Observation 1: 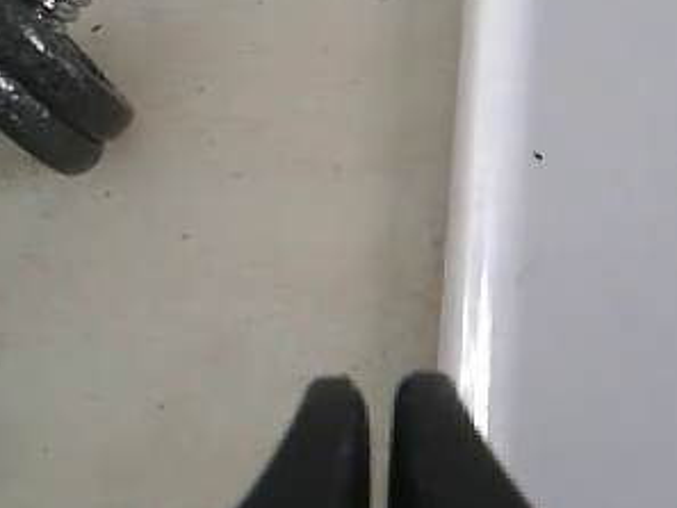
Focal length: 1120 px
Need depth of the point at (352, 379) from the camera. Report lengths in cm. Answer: 34.2
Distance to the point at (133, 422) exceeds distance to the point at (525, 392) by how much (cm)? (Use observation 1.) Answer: 5.6
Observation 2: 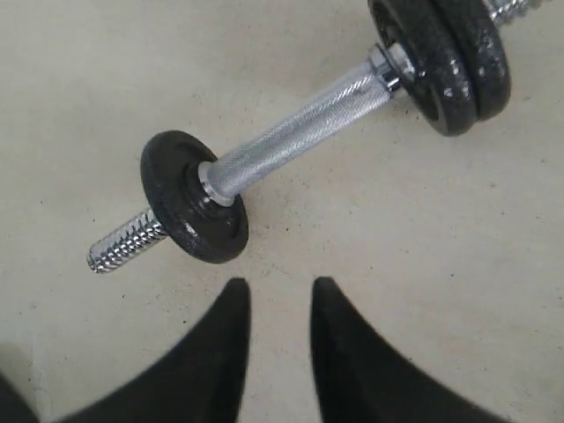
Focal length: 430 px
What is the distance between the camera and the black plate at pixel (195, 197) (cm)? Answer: 24.7
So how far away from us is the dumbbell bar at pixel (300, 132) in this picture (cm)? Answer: 22.3
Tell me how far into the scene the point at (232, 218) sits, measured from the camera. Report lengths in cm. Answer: 27.0
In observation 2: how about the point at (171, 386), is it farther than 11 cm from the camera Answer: no
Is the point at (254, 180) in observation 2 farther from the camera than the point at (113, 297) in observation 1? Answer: no
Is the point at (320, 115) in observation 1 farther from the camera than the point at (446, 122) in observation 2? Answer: yes
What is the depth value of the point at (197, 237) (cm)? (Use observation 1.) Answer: 37.6
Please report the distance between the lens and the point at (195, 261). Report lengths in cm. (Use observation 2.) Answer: 33.4
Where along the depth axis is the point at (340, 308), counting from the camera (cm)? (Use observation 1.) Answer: 34.9
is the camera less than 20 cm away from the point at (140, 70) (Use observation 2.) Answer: no
